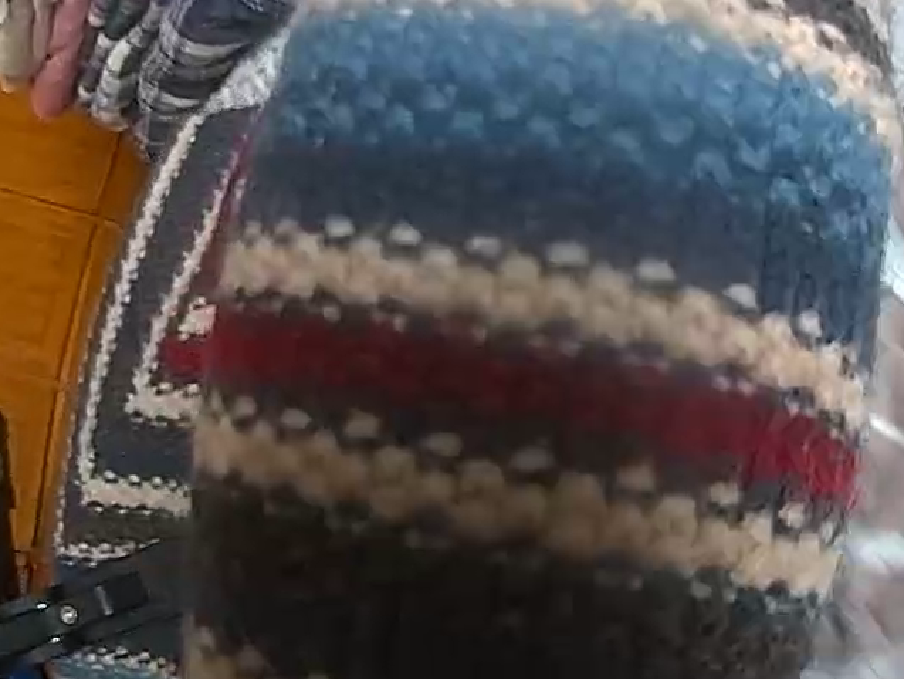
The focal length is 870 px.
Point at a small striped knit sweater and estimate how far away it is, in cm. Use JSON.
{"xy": [558, 243], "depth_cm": 6.7}
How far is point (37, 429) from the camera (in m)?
1.732
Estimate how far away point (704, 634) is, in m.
0.069
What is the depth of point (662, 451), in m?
0.067
